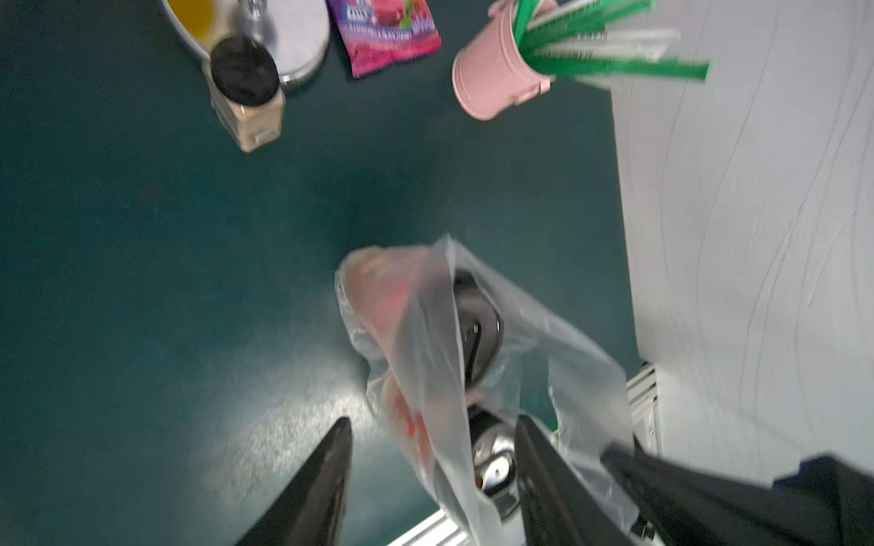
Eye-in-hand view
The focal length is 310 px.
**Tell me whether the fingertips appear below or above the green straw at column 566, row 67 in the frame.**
Below

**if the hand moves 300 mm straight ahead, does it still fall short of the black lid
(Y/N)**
N

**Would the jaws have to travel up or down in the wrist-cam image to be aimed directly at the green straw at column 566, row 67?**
Up

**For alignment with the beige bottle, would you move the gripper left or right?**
Left

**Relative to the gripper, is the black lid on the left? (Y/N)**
Y

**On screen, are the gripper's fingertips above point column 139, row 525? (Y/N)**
Y

